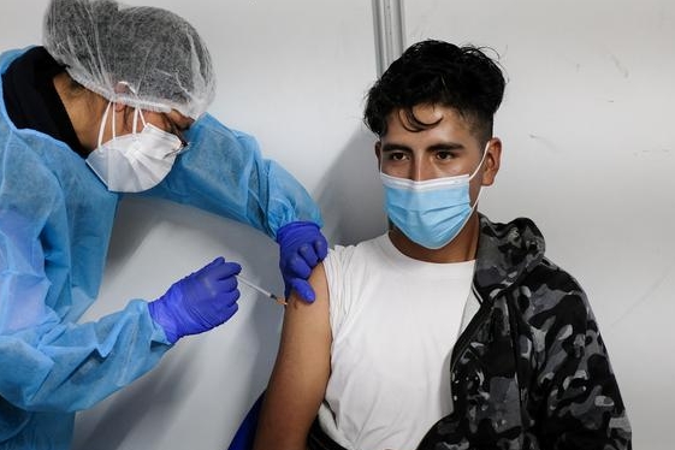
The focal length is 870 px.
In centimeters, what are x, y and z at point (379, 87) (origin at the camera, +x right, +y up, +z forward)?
(8, 25, 163)

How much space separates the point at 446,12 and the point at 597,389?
0.82 m

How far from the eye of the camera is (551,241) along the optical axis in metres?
1.91

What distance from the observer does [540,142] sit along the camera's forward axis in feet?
6.17

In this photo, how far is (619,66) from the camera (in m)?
1.85

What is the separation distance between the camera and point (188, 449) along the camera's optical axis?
2.05 metres

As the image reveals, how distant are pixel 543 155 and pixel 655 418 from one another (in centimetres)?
64

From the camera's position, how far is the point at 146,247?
6.56ft

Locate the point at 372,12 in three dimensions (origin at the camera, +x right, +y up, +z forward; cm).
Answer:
(7, 45, 186)

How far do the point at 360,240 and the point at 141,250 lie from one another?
0.51 meters

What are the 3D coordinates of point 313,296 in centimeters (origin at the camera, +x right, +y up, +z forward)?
(-5, -13, 162)

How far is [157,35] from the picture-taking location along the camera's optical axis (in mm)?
1570

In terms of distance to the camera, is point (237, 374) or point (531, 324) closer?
point (531, 324)

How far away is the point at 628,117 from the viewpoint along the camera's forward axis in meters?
1.87

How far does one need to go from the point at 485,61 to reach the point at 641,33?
43 cm

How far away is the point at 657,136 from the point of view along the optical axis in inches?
73.7

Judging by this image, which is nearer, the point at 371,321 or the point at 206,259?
the point at 371,321

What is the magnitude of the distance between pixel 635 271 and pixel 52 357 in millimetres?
1234

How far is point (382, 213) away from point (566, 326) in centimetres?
55

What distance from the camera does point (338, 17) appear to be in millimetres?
1861

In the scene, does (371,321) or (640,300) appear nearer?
(371,321)
